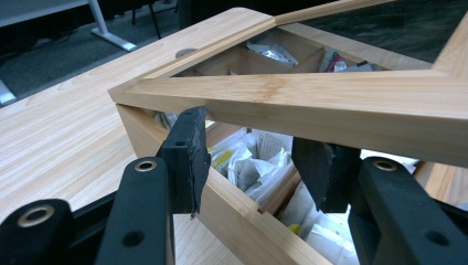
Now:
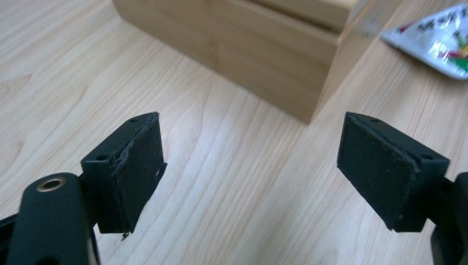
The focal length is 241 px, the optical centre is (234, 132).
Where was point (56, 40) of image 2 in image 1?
[65, 176]
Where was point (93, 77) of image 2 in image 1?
hidden
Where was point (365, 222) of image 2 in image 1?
out of view
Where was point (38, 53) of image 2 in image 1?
[41, 192]
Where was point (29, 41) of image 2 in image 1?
[35, 174]
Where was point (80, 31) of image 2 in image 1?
[91, 168]
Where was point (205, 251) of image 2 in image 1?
out of view
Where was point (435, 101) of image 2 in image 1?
out of view
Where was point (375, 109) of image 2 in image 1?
out of view
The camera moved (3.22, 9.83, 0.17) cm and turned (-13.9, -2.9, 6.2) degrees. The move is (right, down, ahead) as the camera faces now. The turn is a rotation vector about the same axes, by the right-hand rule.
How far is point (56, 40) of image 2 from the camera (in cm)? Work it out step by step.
Match in image 1: (65, 176)
Lens distortion: small
Corrected for the turn = (65, 176) rotated by (13.9, 2.9, -6.2) degrees = (88, 133)
Disparity in y = 133 − 40 = 93 px
Pixels from centre = 133 − 132 = 1 px
Depth = (focal length × move down − pixels from centre × move ahead) / disparity = (241 × 9.83 − 1 × 0.17) / 93 = (2369.03 − 0.17) / 93 = 2368.86 / 93 = 25.5 cm
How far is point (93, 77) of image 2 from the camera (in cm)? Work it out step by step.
Match in image 1: hidden, so can't triangulate
Estimated depth ≈ 21.5 cm
